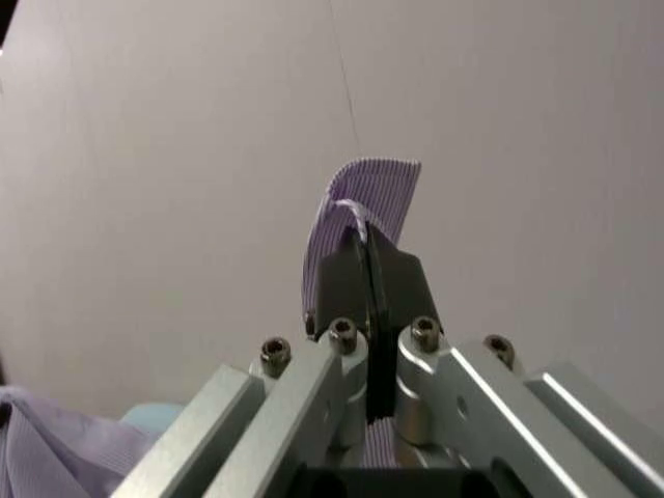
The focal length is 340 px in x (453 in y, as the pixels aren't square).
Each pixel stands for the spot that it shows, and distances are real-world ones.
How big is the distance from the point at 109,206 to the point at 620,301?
1523 mm

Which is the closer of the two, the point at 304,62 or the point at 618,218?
the point at 618,218

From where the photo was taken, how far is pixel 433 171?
59.4cm

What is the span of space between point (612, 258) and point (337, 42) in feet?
1.74

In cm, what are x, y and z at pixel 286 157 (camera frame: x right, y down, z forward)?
(-9.8, -16.0, 77.4)

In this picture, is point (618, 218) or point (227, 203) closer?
point (618, 218)

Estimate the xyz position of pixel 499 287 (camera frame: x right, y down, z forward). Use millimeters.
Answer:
(286, 48, 564)

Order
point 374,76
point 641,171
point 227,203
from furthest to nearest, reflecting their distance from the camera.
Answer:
point 227,203 > point 374,76 > point 641,171

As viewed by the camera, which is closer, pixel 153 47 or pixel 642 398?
pixel 642 398

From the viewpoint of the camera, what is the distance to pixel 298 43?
0.70m

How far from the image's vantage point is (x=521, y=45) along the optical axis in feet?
1.61

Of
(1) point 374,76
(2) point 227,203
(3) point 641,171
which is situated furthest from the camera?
(2) point 227,203

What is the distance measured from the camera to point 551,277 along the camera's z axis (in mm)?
519

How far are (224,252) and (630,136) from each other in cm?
87.5

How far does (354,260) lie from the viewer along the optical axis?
0.413 feet

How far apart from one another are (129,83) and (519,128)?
44.65 inches

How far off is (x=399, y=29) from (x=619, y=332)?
0.49 m

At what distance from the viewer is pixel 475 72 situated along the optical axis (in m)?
0.53

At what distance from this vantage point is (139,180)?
114.8 centimetres

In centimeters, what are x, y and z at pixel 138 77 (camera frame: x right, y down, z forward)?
(-60.1, -40.7, 104.9)

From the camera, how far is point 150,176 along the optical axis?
3.621ft

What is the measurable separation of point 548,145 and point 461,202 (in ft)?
0.46

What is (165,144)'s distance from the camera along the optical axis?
1029 mm
